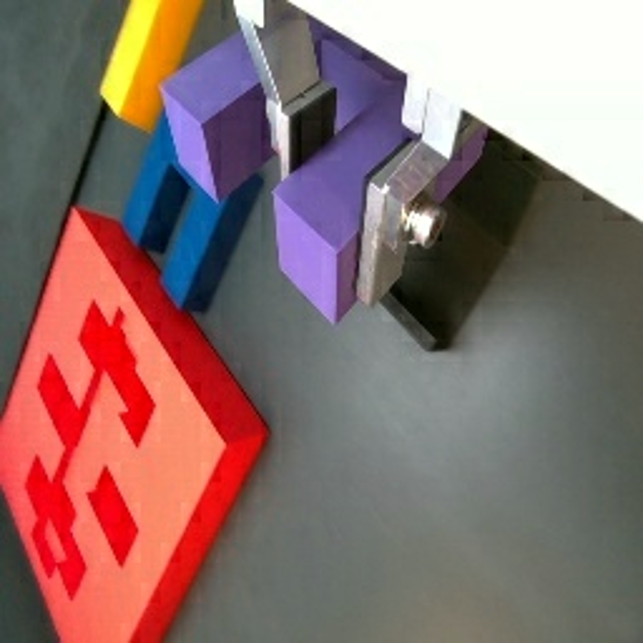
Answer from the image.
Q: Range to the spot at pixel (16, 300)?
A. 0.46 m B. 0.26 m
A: A
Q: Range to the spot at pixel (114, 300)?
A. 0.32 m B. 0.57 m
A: A
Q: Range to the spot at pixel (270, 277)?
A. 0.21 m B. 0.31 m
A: B
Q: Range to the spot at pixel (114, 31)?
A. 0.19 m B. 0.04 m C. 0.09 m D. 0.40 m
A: D
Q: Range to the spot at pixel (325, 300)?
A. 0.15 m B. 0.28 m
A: A
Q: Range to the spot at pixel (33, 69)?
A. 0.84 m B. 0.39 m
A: B
